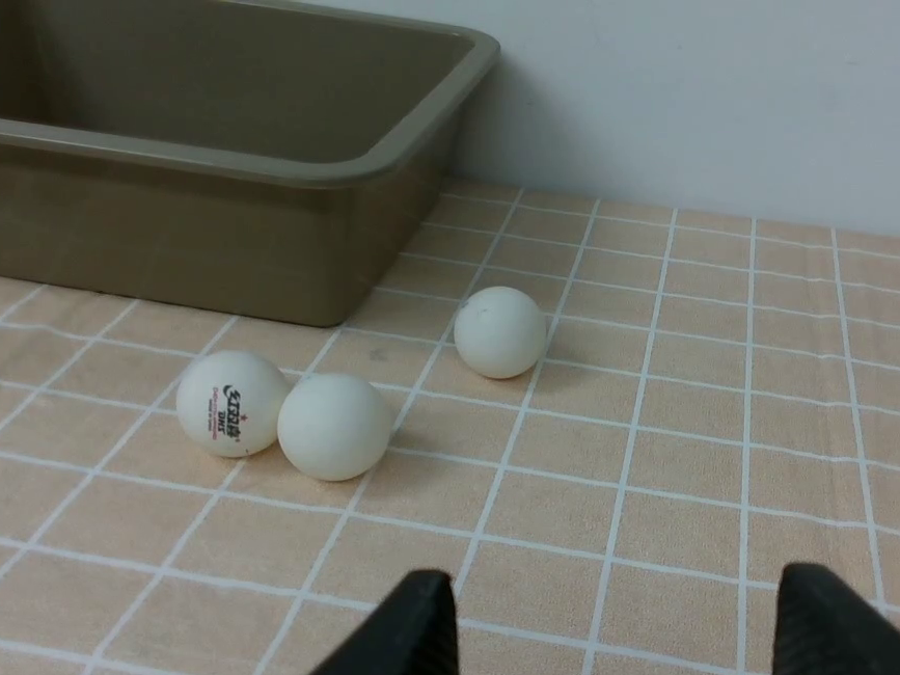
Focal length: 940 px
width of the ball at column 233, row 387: 3.7 cm
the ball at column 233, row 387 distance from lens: 33.8 cm
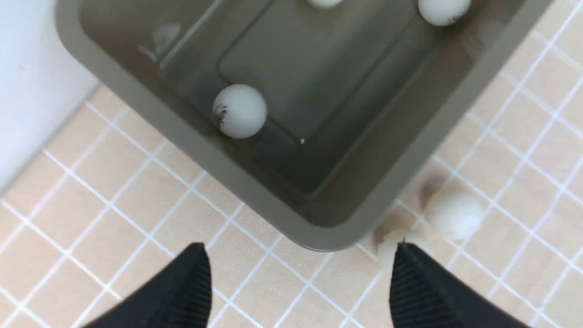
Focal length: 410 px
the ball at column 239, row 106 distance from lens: 29.9 cm
